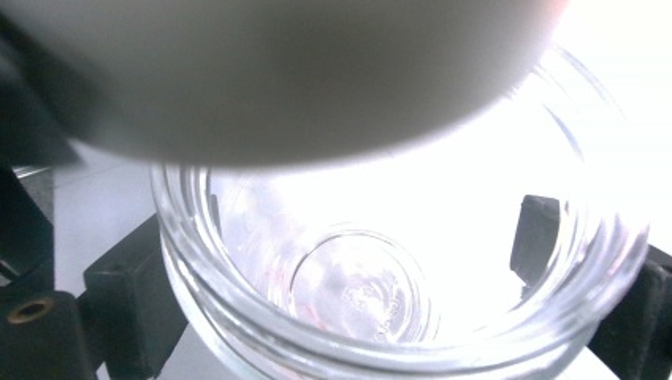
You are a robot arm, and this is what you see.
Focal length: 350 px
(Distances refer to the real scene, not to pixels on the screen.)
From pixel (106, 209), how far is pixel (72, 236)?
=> 0.022 metres
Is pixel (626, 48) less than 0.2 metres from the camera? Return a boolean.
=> false
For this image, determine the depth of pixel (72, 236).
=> 0.191 metres
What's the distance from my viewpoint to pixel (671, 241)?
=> 0.186 metres
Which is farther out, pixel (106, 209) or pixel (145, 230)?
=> pixel (106, 209)
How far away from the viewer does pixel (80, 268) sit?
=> 0.181 metres
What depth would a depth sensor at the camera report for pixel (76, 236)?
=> 0.191 metres
